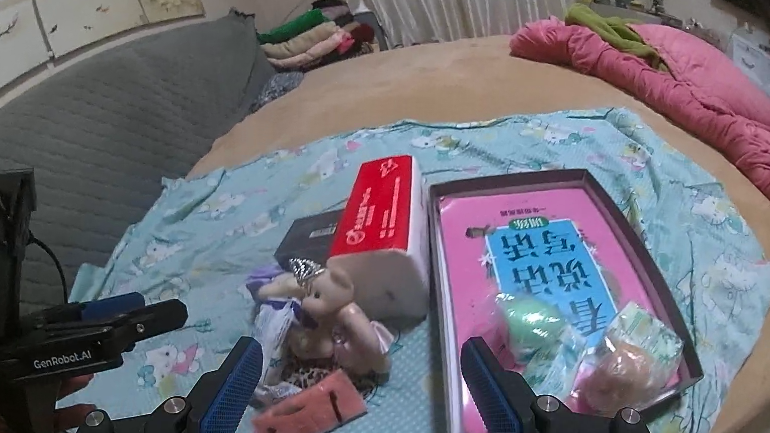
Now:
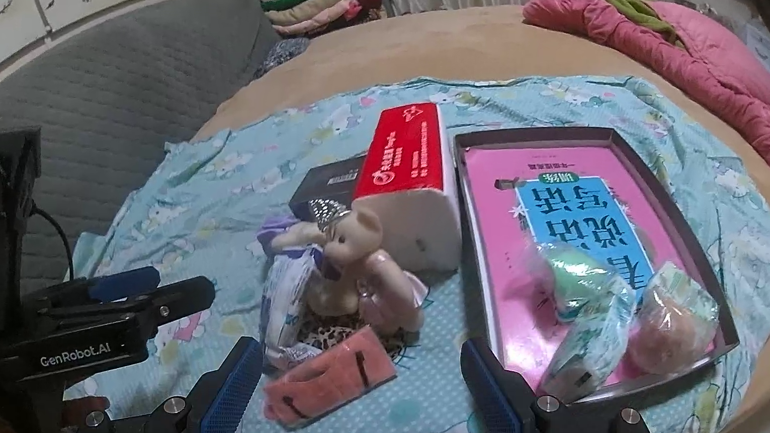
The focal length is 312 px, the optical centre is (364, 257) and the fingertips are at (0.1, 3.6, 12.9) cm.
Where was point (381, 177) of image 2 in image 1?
[353, 237]
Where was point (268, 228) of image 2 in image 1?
[255, 277]
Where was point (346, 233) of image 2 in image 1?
[320, 289]
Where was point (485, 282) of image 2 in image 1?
[450, 328]
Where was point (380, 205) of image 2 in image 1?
[351, 264]
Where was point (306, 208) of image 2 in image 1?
[288, 263]
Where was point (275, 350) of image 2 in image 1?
[261, 388]
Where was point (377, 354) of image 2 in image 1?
[348, 394]
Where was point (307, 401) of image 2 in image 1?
[288, 432]
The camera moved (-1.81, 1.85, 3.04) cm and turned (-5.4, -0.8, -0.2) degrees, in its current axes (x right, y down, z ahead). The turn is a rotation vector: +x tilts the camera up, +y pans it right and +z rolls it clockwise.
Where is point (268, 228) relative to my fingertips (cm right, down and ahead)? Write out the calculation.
Match in image 1: (255, 277)
Lens distortion: too large to triangulate
Estimated depth ≈ 28.2 cm
Right of the camera ≈ -9.1 cm
Down from the camera ≈ -2.8 cm
From the fingertips = (right, down, depth) - fingertips = (-9.1, -2.8, 28.2) - (0.1, 3.6, 12.9) = (-9.2, -6.4, 15.3) cm
Between the fingers? no
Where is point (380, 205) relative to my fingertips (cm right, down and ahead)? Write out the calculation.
Match in image 1: (351, 264)
Lens distortion: small
With the camera's turn undone = (351, 264) rotated by (5.4, 0.8, 0.2) degrees = (355, 235)
Disparity in y = 235 - 205 = 30 px
Pixels from centre = 235 - 257 = -22 px
Depth = (focal length × move down - pixels from centre × move ahead) / disparity = (312 × 1.85 - (-22) × 3.04) / 30 = (577.2 - (-66.88)) / 30 = 644.08 / 30 = 21.5 cm
Right of the camera = (x - centre x) × depth / focal length = (380 - 364) × 21.5 / 312 = 1.1 cm
Down from the camera = (y - centre y) × depth / focal length = (205 - 257) × 21.5 / 312 = -3.6 cm
From the fingertips = (right, down, depth) - fingertips = (1.1, -3.6, 21.5) - (0.1, 3.6, 12.9) = (1.0, -7.2, 8.6) cm
Between the fingers? no
